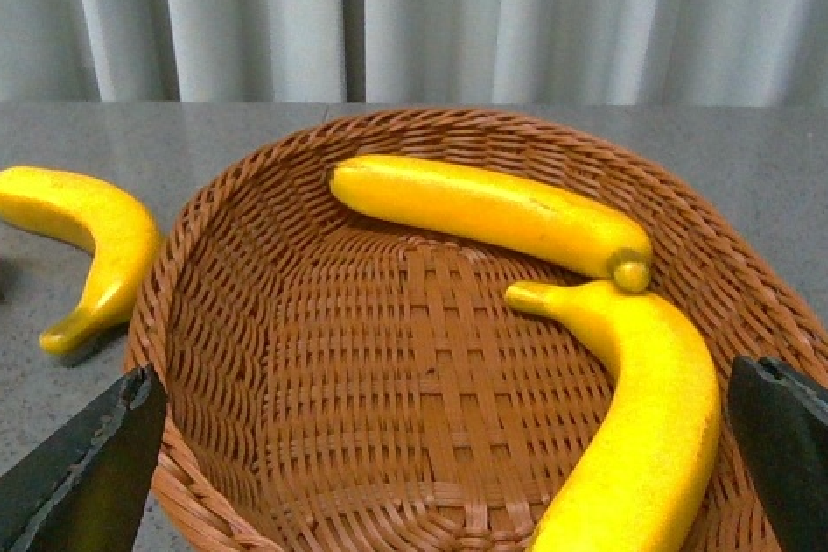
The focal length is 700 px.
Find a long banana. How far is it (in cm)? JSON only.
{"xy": [552, 223], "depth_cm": 35.2}
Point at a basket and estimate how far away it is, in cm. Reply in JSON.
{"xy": [377, 428], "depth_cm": 27.9}
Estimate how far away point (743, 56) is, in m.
0.632
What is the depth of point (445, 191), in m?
0.378
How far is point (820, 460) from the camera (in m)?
0.082
